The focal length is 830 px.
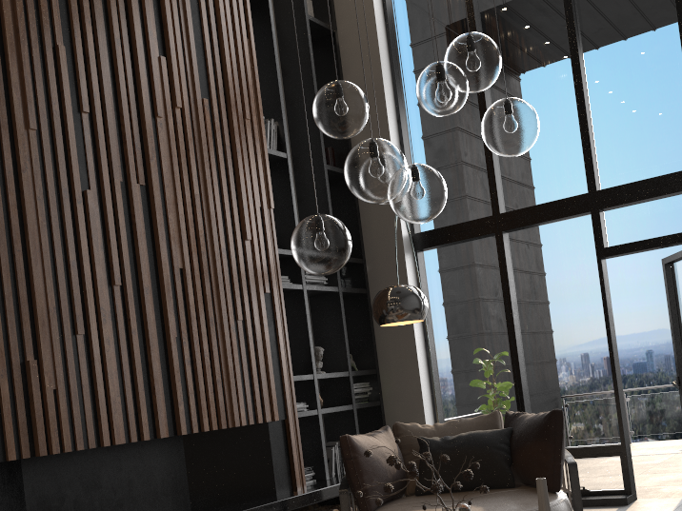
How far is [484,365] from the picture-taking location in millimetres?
7283

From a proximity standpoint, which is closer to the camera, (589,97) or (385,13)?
(589,97)

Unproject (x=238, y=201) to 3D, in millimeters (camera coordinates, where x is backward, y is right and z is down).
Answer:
(-6242, -740, -383)

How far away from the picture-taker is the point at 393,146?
3119mm

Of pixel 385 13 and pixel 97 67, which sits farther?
pixel 385 13

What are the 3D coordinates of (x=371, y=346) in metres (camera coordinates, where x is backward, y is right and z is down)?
(-7.61, 0.28, 0.84)

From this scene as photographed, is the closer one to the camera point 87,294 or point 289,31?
point 87,294

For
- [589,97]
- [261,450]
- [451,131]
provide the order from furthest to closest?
[451,131] → [589,97] → [261,450]

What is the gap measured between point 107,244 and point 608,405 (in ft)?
13.4

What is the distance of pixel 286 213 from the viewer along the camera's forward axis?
23.2 ft

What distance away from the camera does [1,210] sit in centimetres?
463

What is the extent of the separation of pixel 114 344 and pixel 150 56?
1.97 meters

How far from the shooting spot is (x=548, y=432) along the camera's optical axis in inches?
193

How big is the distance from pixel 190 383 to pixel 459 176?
3.32 meters

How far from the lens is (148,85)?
18.9 ft

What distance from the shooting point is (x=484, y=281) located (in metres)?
7.35

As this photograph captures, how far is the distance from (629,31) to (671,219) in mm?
1544

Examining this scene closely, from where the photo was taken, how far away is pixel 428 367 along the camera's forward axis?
7.49m

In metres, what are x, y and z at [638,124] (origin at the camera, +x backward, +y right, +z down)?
(-6.68, 2.37, -1.04)

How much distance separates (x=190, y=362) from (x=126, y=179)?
1216 mm

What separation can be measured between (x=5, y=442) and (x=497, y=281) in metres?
4.34

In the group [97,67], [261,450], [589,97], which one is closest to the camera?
[97,67]

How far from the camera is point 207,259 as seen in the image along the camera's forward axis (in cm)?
585
